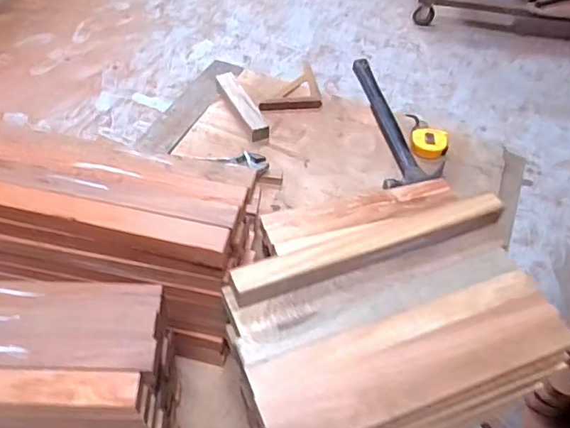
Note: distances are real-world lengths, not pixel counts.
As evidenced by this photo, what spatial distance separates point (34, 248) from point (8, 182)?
83 millimetres

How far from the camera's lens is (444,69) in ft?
7.91

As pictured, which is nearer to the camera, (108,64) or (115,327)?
(115,327)

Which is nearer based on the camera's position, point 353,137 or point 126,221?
point 126,221

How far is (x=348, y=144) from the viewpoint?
1009 mm

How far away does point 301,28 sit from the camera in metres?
2.60

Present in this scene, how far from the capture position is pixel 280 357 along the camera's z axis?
46.8cm

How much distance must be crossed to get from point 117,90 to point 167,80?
0.805 ft

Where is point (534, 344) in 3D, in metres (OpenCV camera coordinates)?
(0.242, 0.127, 0.496)

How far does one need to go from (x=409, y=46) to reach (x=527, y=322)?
2.26 meters

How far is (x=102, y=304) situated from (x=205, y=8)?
8.438 feet

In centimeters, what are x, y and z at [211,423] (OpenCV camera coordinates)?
(-10.2, 28.6, 64.6)

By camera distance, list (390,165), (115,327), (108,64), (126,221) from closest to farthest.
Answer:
(115,327)
(126,221)
(390,165)
(108,64)

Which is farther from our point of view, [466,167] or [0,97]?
[0,97]

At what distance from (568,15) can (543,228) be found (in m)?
1.29

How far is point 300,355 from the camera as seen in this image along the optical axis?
47.1 centimetres

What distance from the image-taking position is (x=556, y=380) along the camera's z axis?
113.2 cm

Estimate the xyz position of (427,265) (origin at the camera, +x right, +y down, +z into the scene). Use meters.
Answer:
(0.154, 0.056, 0.542)

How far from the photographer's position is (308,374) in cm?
46.0

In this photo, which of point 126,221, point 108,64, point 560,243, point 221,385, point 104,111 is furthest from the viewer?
point 108,64

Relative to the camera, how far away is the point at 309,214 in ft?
2.57

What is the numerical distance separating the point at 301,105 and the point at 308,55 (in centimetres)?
149.0

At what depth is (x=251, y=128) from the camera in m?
0.97
